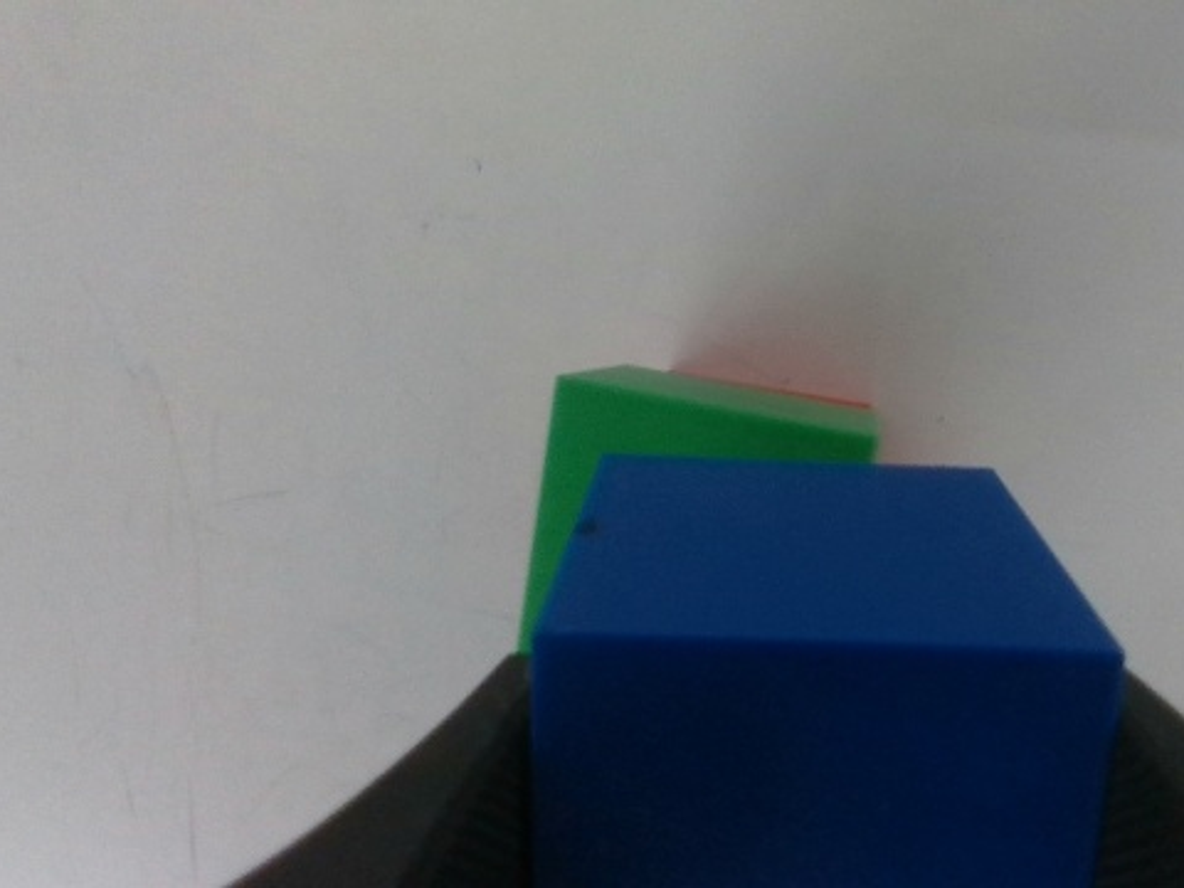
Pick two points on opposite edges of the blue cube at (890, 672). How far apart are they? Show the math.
Actual span ≈ 5.4 cm
Endpoints: (534, 672), (1121, 672)
Apparent span = 1121 - 534 = 587 px
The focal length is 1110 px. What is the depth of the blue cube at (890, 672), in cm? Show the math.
Depth = focal length × actual span / apparent span = 1110 × 5.4 / 587 = 10.2 cm
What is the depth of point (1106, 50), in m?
0.250
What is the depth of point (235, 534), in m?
0.280
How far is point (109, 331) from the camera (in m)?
0.280
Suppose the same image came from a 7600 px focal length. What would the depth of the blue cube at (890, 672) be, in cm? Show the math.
Depth = focal length × actual span / apparent span = 7600 × 5.4 / 587 = 69.9 cm
